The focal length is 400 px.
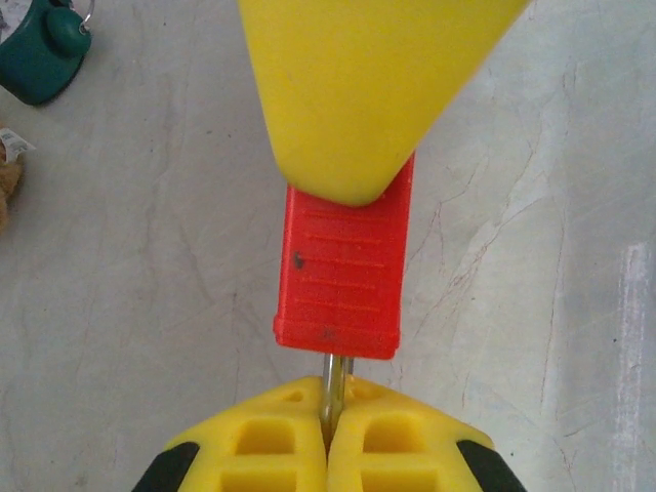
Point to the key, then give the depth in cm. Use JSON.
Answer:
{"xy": [333, 370], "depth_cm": 7.3}

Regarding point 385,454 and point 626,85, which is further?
point 626,85

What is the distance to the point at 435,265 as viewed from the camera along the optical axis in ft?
0.779

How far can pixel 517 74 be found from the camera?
0.258 metres

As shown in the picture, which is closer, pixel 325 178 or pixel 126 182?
pixel 325 178

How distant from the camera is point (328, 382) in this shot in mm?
74

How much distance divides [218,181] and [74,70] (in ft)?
0.624

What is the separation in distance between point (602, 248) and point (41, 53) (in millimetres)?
427

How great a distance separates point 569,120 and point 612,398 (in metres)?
0.158

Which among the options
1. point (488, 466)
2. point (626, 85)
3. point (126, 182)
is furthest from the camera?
point (126, 182)

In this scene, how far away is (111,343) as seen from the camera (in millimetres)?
275

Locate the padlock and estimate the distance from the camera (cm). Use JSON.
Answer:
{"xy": [343, 271], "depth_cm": 6.2}

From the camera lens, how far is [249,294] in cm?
26.0

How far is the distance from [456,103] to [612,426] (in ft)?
0.662

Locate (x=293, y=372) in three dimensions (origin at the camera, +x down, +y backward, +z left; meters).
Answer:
(0.075, -0.240, 0.017)

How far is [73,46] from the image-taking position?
33.2cm

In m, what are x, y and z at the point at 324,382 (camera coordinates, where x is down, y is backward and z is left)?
(0.025, -0.075, 0.000)

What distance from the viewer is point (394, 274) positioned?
2.42 inches

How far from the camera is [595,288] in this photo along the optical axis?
21.4cm
